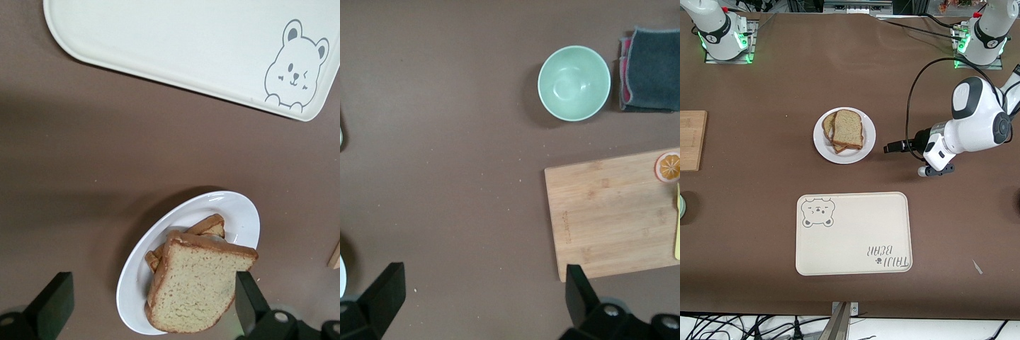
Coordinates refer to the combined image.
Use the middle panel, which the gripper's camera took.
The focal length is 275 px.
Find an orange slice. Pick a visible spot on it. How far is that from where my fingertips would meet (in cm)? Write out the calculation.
Where the fingertips would meet: pixel (487, 271), depth ≈ 16.4 cm
Orange slice: pixel (670, 165), depth ≈ 50.6 cm
Ahead = object depth − fingertip depth = 50.6 − 16.4 = 34.2 cm
Right of the fingertips ≈ 31.6 cm
Down from the fingertips ≈ -6.9 cm
Straight-line distance = √(ahead² + right² + down²) = √(34.2² + 31.6² + (-6.9)²) = 47.1 cm
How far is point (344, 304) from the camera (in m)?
0.11
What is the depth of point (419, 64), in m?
0.50
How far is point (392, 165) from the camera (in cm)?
52.9
